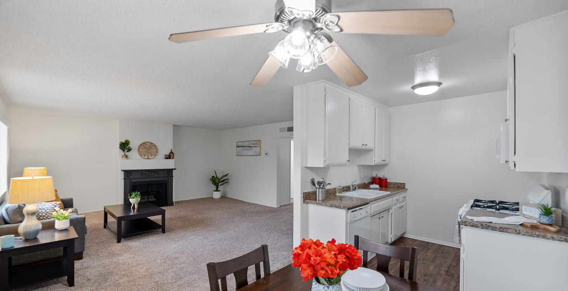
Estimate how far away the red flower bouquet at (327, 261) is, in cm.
99.4
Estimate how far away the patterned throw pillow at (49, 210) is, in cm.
369.9
